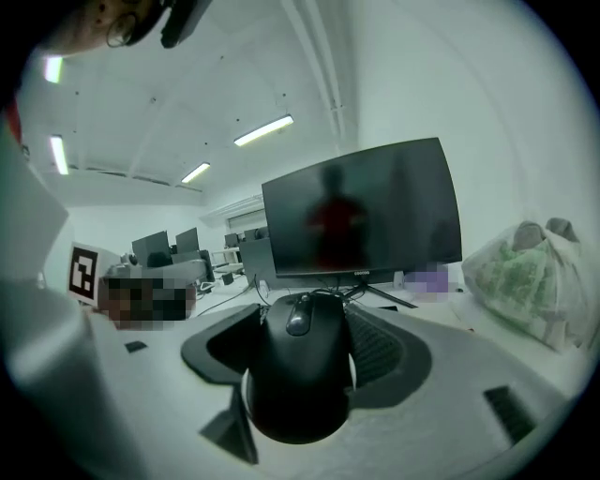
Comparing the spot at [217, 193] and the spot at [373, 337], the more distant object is the spot at [217, 193].
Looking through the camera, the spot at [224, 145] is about 3.00 m away.
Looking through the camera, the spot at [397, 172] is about 0.33 m away.
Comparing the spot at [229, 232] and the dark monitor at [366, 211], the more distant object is the spot at [229, 232].
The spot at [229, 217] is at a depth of 5.03 m.
